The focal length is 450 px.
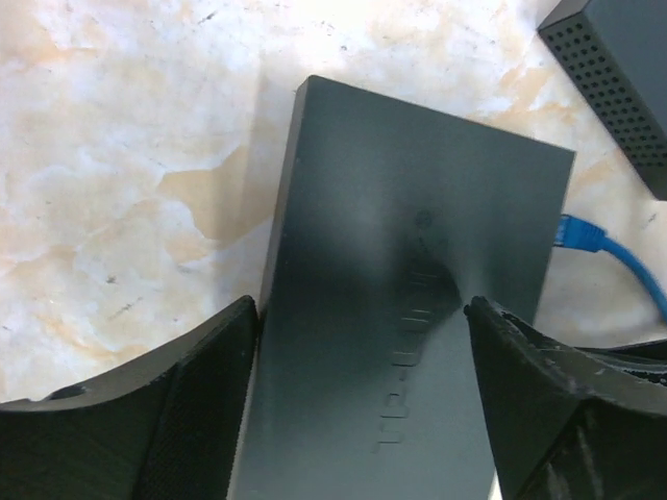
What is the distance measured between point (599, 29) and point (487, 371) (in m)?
0.125

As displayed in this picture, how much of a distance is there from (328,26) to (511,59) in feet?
0.240

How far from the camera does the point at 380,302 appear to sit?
0.480 feet

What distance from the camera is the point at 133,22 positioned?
0.463ft

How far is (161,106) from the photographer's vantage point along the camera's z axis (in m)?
0.147

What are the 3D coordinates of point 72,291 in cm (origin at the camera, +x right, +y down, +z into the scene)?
(-8.3, 1.3, 15.0)

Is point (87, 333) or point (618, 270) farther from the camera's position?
point (618, 270)

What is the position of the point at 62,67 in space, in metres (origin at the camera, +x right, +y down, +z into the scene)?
(-0.081, -0.055, 0.139)

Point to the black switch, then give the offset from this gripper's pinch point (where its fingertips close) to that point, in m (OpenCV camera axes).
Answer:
(385, 260), offset (0.006, -0.016, -0.005)

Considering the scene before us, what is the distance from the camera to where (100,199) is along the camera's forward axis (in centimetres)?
14.7

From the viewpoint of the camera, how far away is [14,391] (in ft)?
0.494

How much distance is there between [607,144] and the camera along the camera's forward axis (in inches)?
7.38

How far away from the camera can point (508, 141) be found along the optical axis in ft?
0.485

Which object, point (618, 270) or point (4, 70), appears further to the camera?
point (618, 270)

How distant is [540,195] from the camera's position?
0.154 meters

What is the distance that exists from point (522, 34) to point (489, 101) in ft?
0.097

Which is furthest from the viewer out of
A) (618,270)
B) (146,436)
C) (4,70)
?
(618,270)

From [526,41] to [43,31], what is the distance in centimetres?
16.6
